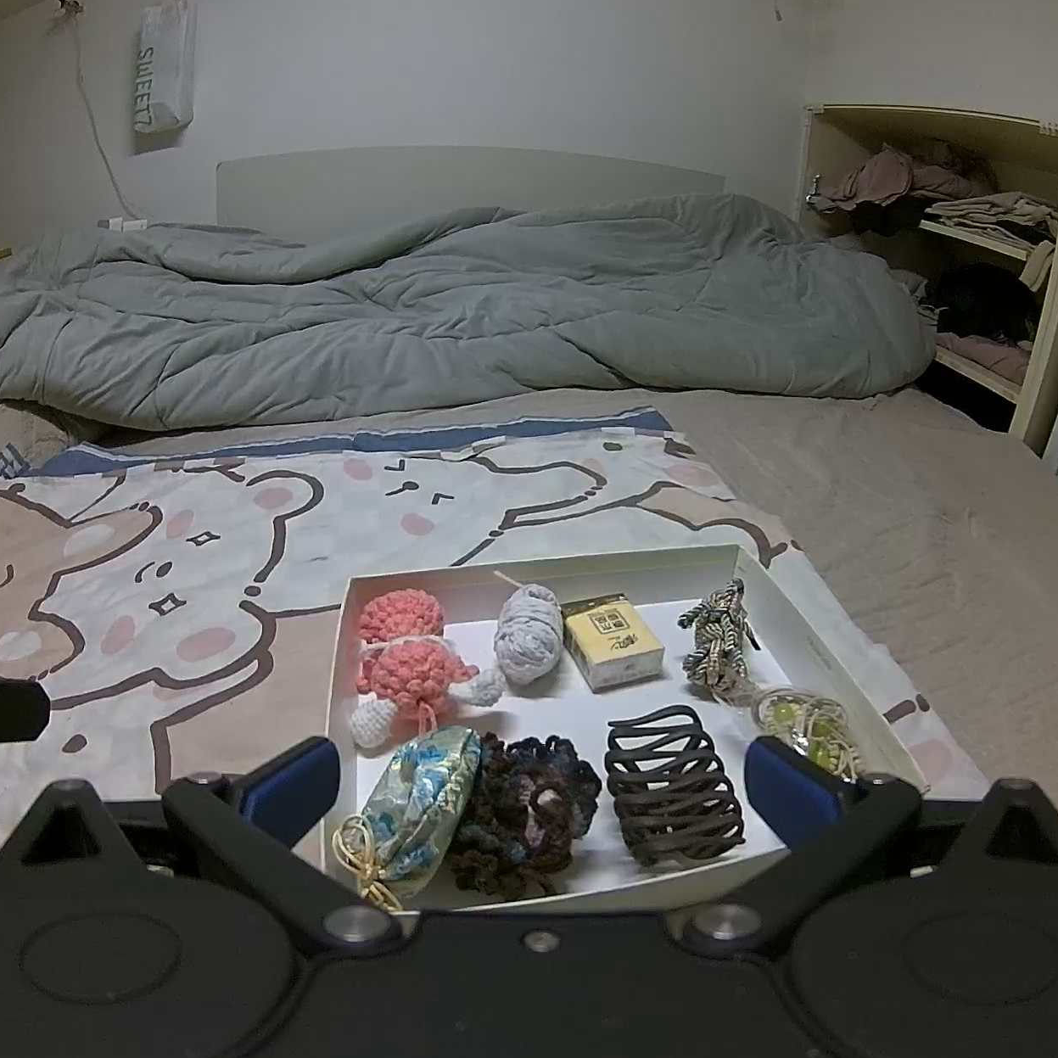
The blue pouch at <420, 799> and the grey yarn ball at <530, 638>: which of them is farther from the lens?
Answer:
the grey yarn ball
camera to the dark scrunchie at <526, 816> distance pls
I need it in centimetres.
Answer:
29 centimetres
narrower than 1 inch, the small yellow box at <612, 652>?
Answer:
no
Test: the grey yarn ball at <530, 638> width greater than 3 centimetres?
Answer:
yes
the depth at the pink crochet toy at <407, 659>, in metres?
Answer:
0.38 metres
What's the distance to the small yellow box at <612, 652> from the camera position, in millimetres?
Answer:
426 millimetres
